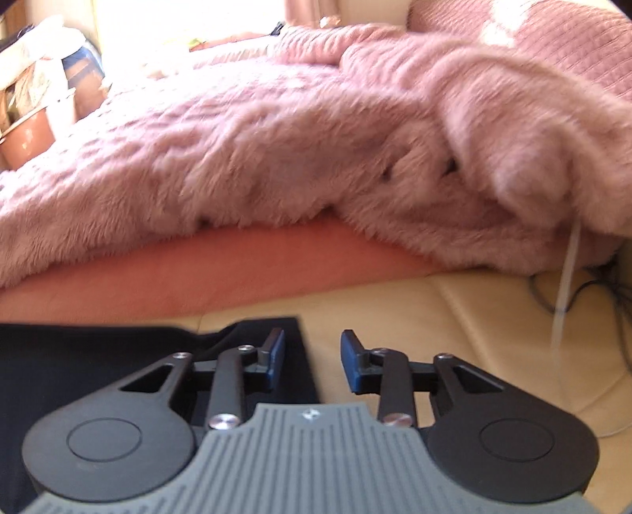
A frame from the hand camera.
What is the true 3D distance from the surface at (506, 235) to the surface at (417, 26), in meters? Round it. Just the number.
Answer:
1.97
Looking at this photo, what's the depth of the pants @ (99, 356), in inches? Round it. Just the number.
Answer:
8
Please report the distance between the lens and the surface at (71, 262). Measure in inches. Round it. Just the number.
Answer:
10
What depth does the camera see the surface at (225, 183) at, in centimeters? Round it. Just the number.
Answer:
24
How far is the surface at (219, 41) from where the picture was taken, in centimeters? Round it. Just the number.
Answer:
163
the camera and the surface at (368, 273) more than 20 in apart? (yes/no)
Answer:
No
